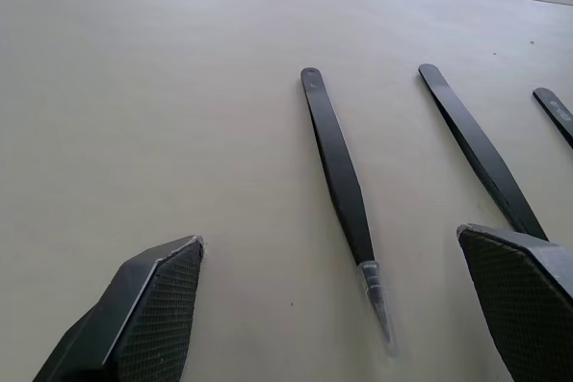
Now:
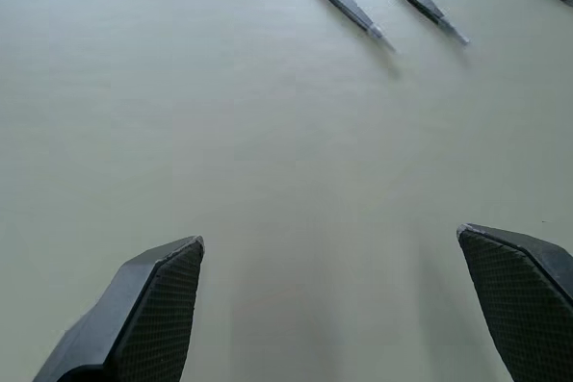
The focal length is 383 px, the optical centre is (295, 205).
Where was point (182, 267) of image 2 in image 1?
on the gripper
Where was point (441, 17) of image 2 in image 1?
out of view
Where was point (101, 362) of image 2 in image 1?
on the gripper
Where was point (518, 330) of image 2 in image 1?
on the gripper
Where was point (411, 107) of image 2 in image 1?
out of view
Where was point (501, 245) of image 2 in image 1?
on the gripper
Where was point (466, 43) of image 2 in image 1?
out of view
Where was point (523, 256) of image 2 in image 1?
on the gripper
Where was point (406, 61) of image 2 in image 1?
out of view
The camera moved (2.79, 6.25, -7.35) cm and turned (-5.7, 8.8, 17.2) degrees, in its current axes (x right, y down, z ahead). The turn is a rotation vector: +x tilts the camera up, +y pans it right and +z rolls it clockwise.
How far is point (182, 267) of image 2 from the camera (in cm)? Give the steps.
Match in image 1: it moves with the camera, so can't triangulate
Depth ≈ 8.4 cm
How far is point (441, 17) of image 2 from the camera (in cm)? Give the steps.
Match in image 1: out of view, so can't triangulate
Depth ≈ 19.1 cm
